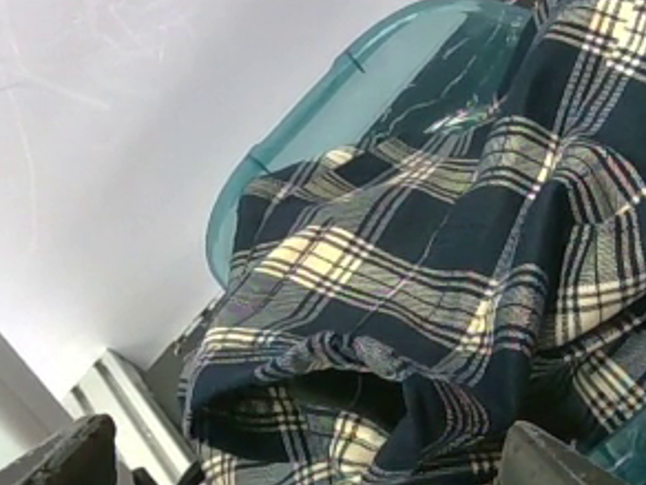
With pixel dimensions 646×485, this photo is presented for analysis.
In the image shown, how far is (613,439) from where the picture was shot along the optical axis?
351 millimetres

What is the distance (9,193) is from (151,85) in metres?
0.13

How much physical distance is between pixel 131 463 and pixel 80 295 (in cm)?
15.2

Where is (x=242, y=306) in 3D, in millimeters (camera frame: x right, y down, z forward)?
(-38, 30, 404)

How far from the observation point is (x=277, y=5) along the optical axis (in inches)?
27.46

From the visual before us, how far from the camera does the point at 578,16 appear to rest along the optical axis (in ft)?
1.43

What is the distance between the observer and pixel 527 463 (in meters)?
0.13

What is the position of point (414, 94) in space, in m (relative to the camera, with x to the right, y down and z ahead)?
(0.067, -0.108, 0.658)

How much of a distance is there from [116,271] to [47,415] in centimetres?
39.5

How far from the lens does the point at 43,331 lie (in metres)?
0.71

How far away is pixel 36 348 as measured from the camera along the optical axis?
2.334 feet

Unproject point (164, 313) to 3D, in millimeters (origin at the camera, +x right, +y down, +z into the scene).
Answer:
(-139, 63, 755)

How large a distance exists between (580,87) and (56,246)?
42.9cm

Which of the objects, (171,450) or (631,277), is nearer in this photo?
(631,277)

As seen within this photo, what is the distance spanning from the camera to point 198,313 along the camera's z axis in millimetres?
771

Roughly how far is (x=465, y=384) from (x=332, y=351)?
0.07 metres

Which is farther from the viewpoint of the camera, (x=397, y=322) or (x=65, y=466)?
(x=397, y=322)

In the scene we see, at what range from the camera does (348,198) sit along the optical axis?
1.553 feet

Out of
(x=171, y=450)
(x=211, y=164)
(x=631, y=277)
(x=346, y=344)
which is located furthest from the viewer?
(x=211, y=164)

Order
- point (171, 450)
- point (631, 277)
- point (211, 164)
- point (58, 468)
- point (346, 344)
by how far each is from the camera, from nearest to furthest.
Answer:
point (58, 468) → point (346, 344) → point (631, 277) → point (171, 450) → point (211, 164)

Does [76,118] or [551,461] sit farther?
[76,118]

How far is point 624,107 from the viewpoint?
1.344 ft

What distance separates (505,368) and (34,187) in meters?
0.44
